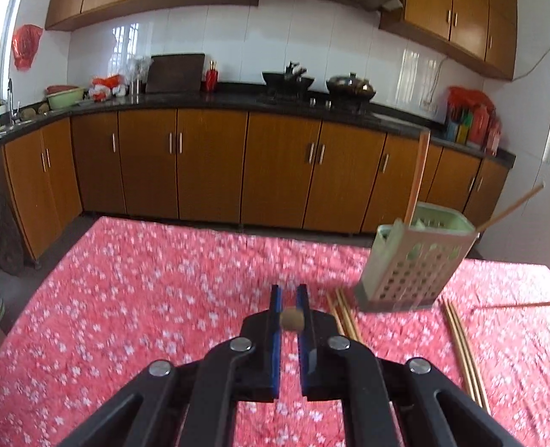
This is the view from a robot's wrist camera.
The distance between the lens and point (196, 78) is 156.3 centimeters.
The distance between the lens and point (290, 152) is 136.2 centimeters.
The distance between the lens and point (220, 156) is 136.0 centimeters.
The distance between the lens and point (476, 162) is 135.9 centimeters.
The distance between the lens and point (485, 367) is 23.4 centimeters.
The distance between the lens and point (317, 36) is 148.0 centimeters.
